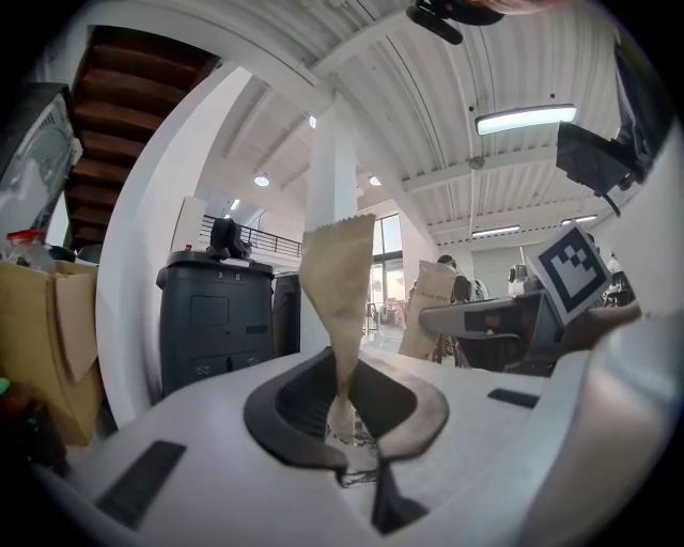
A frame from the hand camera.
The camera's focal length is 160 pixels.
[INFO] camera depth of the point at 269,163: 464.6 cm.
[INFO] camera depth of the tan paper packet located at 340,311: 8.7 cm.
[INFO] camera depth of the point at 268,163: 464.6 cm.
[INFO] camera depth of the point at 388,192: 215.1 cm.
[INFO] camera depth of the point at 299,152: 432.7 cm.
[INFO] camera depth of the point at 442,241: 495.9 cm.
